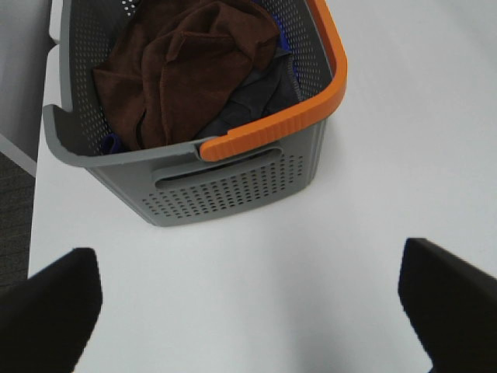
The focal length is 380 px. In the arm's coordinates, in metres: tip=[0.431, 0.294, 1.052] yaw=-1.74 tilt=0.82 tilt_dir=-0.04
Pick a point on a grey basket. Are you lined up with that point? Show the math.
Grey basket: at (173, 188)
Going straight down, the gripper lands at: (278, 329)
Gap right in the image ~ -0.092 m
Gap up in the image ~ 0.114 m
Image right, in the arm's axes = (cos(yaw), sin(yaw)) = (cos(-1.74), sin(-1.74)) = (-0.168, -0.986)
Image up, in the arm's axes = (-sin(yaw), cos(yaw)) = (0.986, -0.168)
Move = gap right * image right + gap up * image up = -0.092 * (-0.168, -0.986) + 0.114 * (0.986, -0.168) = (0.128, 0.072) m
Target = tip + move = (0.431, 0.294) + (0.128, 0.072) = (0.559, 0.366) m
Distance to move = sqrt(0.128**2 + 0.072**2) = 0.147 m
Lined up (within 0.02 m)? 0.147 >= 0.02, so no
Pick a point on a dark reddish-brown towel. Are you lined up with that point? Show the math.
Dark reddish-brown towel: at (183, 54)
Going straight down, the gripper lands at: (278, 329)
Gap right in the image ~ -0.101 m
Gap up in the image ~ 0.293 m
Image right, in the arm's axes = (cos(yaw), sin(yaw)) = (cos(-1.74), sin(-1.74)) = (-0.168, -0.986)
Image up, in the arm's axes = (-sin(yaw), cos(yaw)) = (0.986, -0.168)
Move = gap right * image right + gap up * image up = -0.101 * (-0.168, -0.986) + 0.293 * (0.986, -0.168) = (0.306, 0.050) m
Target = tip + move = (0.431, 0.294) + (0.306, 0.050) = (0.737, 0.344) m
Distance to move = sqrt(0.306**2 + 0.050**2) = 0.310 m
Lined up (within 0.02 m)? 0.310 >= 0.02, so no
